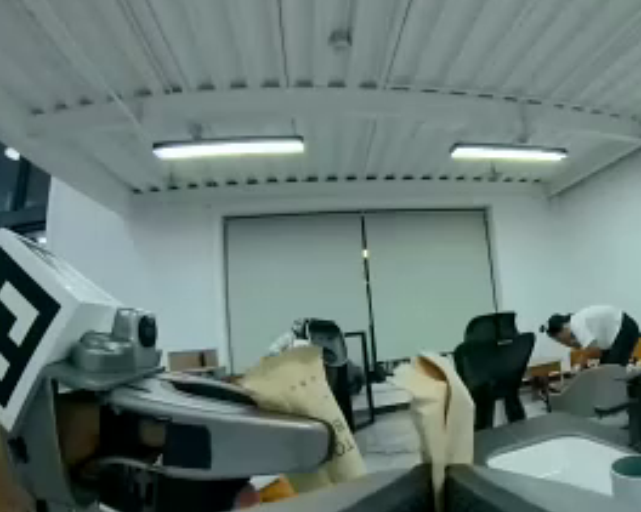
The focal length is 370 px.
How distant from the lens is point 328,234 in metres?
4.975

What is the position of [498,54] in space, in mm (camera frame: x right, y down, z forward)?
(1260, -1587, 2419)

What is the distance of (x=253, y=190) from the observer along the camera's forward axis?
503.9 centimetres

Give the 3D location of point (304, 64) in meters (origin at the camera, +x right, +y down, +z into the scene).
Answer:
(-0.174, -1.450, 2.740)

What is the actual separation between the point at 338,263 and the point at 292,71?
2.623 metres

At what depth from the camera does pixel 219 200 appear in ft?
16.582

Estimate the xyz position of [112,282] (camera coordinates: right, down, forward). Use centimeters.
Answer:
(-261.9, 29.4, 464.1)

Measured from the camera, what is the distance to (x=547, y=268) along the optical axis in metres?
4.592

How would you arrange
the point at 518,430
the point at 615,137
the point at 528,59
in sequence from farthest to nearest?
the point at 615,137 → the point at 528,59 → the point at 518,430

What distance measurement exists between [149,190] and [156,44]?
2.868 m

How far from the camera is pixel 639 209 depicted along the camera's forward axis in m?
3.197

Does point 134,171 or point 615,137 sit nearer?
point 615,137

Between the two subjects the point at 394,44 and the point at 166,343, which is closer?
the point at 394,44

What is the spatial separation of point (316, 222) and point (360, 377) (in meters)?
2.098

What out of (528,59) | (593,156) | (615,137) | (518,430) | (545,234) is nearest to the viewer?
(518,430)

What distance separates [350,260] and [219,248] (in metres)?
1.706

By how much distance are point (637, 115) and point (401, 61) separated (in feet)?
8.736

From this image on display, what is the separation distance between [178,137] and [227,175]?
107.9 centimetres

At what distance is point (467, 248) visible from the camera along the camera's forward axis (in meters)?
4.829

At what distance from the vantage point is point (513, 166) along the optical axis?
14.460 ft

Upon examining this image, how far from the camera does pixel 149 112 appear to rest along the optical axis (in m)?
3.046

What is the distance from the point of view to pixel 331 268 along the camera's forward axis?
4.897 meters

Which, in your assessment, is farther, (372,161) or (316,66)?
(372,161)
